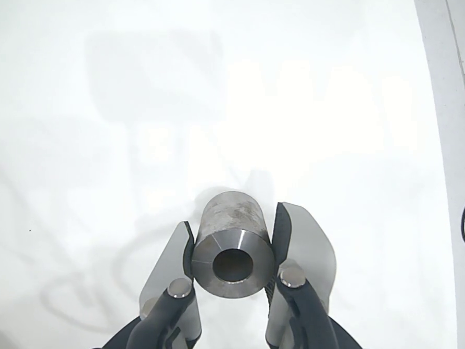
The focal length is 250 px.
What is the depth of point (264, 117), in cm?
13.4
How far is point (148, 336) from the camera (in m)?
0.07
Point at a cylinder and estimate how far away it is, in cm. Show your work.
Location: (233, 255)
Edge pixels: (195, 242), (271, 247)
Size in the image = sqrt((271 - 195)^2 + (247 - 242)^2) = 76 px
Real size: about 3.0 cm
Distance = focal length * real size / size in the image = 250 * 3.0 / 76 = 9.9 cm
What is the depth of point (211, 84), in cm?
12.7
